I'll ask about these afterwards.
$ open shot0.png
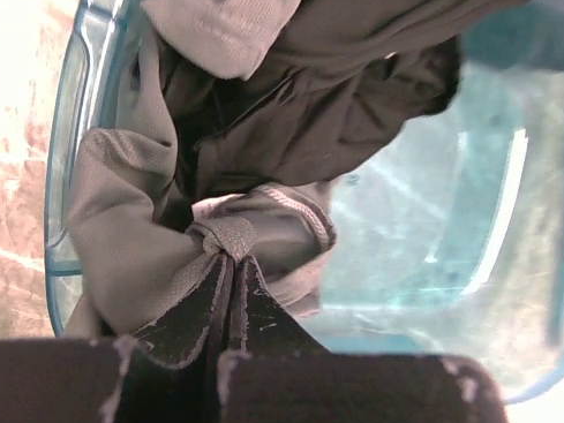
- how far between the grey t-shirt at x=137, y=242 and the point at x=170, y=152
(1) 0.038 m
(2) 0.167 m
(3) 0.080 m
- (1)
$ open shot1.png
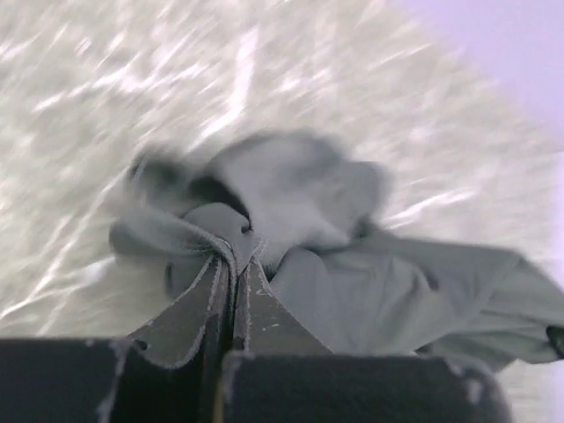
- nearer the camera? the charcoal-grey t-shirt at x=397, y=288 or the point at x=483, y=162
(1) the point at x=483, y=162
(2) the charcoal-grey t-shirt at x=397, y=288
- (2)
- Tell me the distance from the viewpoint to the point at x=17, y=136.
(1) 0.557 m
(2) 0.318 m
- (2)
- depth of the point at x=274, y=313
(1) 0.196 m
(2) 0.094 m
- (2)
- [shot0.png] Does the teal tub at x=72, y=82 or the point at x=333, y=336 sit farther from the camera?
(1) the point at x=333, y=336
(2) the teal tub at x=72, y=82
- (1)
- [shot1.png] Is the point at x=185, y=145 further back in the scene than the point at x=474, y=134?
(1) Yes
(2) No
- (2)
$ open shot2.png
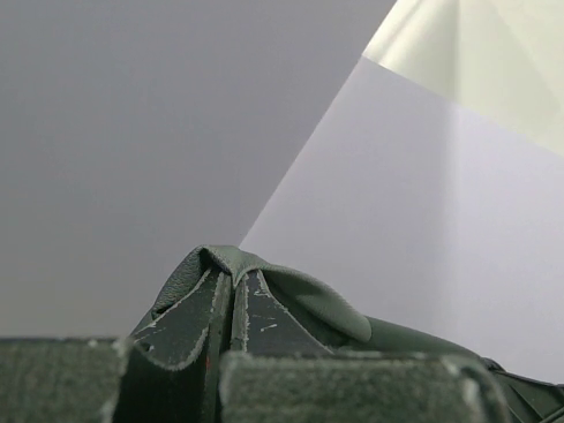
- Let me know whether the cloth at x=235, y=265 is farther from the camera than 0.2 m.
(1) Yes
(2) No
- (2)
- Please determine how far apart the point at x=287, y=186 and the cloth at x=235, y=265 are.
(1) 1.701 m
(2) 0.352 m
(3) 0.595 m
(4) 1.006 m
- (4)
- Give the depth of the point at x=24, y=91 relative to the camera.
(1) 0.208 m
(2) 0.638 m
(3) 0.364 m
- (2)
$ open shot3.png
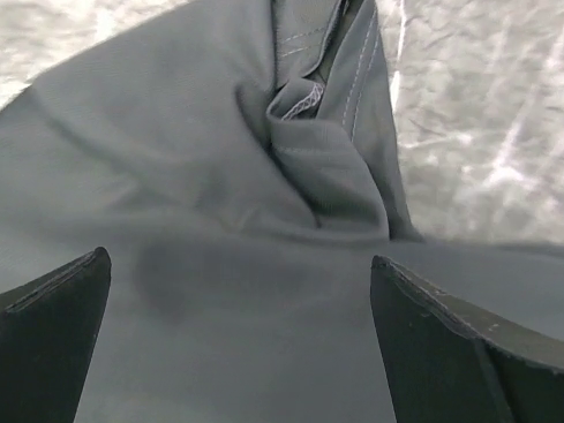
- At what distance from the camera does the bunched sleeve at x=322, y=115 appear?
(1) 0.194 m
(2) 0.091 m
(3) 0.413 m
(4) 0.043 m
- (1)
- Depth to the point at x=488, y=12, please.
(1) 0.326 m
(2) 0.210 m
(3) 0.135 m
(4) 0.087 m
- (2)
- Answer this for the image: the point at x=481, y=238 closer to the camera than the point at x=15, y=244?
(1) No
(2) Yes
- (1)
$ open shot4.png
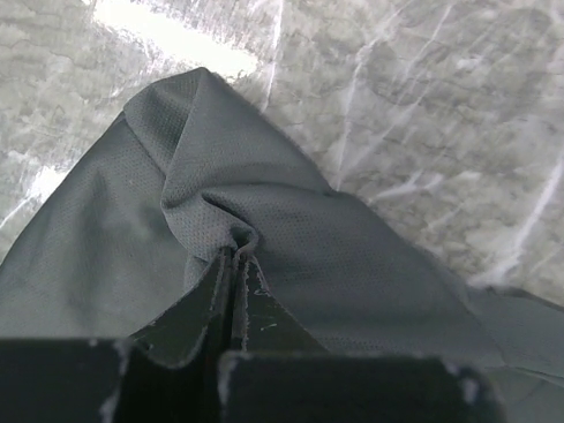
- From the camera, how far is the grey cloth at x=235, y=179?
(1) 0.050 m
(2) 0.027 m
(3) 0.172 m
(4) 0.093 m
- (3)
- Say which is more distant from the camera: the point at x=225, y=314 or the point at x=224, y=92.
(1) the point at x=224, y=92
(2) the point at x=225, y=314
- (1)
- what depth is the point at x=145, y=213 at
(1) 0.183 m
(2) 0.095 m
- (1)
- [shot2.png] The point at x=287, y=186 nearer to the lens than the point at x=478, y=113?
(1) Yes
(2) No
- (2)
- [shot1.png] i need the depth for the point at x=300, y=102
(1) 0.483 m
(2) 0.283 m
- (1)
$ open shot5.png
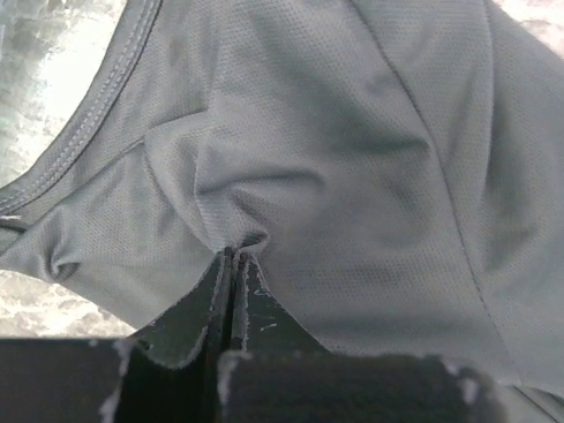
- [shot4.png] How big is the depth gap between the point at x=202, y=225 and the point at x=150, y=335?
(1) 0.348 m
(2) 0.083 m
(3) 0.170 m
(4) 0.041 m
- (2)
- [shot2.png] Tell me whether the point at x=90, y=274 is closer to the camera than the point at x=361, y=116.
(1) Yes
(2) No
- (1)
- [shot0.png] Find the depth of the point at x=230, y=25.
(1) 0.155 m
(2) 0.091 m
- (1)
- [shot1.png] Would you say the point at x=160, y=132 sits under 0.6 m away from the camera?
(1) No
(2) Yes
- (2)
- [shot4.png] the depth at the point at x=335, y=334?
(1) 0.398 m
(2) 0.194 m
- (2)
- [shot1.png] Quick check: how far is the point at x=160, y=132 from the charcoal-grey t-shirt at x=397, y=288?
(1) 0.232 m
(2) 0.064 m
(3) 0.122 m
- (1)
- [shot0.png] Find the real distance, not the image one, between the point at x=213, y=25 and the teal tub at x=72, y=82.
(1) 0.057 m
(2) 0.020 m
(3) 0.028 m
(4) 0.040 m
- (1)
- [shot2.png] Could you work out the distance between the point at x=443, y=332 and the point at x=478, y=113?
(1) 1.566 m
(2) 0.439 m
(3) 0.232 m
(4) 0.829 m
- (2)
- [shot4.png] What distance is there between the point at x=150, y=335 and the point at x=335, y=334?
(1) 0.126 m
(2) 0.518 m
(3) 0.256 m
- (1)
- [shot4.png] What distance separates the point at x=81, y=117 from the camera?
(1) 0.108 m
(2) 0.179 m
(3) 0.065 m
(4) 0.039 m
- (2)
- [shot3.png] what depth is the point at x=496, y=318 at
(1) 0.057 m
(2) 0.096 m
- (2)
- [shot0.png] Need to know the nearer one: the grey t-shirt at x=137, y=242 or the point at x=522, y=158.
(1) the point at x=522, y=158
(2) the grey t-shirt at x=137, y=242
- (2)
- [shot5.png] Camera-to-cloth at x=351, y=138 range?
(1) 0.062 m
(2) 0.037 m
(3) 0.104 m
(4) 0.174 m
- (4)
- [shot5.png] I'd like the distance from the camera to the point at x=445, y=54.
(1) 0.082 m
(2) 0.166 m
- (2)
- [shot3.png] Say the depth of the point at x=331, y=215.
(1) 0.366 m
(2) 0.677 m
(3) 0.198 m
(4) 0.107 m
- (3)
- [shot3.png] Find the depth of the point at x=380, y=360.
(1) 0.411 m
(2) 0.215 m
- (2)
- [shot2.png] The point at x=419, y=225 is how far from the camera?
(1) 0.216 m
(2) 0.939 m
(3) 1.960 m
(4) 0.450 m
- (2)
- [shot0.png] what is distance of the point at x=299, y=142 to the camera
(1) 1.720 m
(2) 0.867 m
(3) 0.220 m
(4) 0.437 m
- (3)
